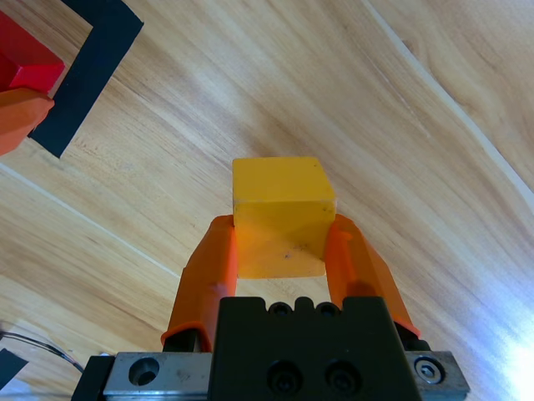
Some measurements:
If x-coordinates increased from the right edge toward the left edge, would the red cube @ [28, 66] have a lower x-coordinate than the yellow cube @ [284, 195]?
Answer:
No.
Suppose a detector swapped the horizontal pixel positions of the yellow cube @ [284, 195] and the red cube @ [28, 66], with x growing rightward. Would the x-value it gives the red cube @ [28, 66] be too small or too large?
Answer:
Too large.
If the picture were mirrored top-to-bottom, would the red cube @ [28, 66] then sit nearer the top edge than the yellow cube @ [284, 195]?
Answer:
No.
